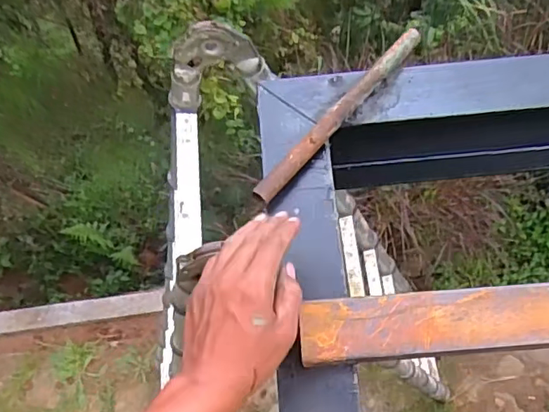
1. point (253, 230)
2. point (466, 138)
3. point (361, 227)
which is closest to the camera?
point (253, 230)

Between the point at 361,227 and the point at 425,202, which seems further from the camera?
the point at 425,202

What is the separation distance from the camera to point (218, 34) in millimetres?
955

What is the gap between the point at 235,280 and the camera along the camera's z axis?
42.8cm

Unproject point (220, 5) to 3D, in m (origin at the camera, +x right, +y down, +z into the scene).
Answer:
(-0.247, -0.928, 2.624)

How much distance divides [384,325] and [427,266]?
210.6 centimetres

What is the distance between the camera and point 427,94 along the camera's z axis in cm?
63.3

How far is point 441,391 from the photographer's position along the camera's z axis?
2625mm

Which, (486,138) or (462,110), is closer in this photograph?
(462,110)

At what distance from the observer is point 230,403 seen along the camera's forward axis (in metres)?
0.407

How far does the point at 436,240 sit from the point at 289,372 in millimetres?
2176

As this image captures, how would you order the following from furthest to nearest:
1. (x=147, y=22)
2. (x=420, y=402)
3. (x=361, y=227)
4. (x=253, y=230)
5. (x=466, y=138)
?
(x=420, y=402) → (x=147, y=22) → (x=361, y=227) → (x=466, y=138) → (x=253, y=230)

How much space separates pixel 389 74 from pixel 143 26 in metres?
2.070

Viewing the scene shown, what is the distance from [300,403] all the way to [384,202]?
81.90 inches

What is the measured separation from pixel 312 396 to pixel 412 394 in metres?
2.448

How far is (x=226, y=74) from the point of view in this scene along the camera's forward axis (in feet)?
3.416

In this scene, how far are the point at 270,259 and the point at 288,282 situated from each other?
3.5 centimetres

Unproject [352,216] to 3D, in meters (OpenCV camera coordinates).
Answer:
(0.226, 0.032, 1.573)

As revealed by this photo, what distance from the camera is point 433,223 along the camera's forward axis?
2568 millimetres

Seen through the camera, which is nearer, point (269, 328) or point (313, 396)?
point (269, 328)

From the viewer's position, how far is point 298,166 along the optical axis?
0.589 meters

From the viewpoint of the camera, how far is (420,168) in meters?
0.906

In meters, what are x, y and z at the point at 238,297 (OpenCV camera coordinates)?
(-0.027, 0.070, 0.419)
